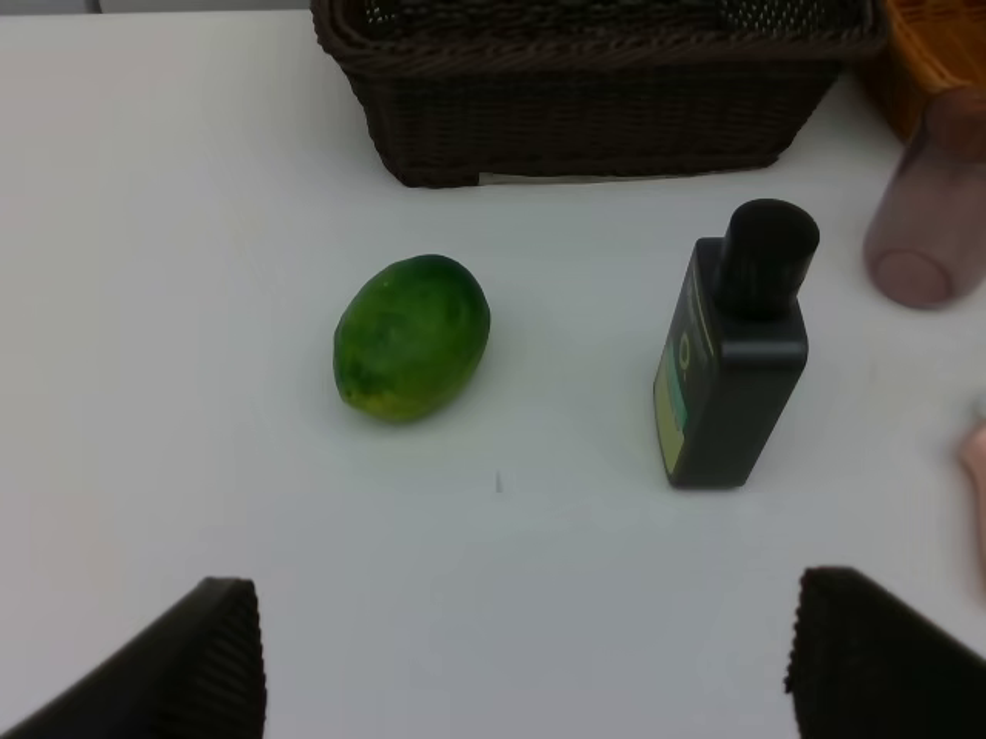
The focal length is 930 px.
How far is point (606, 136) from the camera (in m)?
0.51
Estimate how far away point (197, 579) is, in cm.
39.0
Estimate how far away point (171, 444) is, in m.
0.43
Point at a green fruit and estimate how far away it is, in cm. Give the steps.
Position in the image: (412, 336)
Opposite edges: (363, 411), (460, 265)
Size in pixels = sqrt((460 - 363)**2 + (411 - 265)**2) = 175 px
True size ~ 8.0 cm
Depth = focal length * true size / size in pixels = 930 * 8.0 / 175 = 42.5 cm
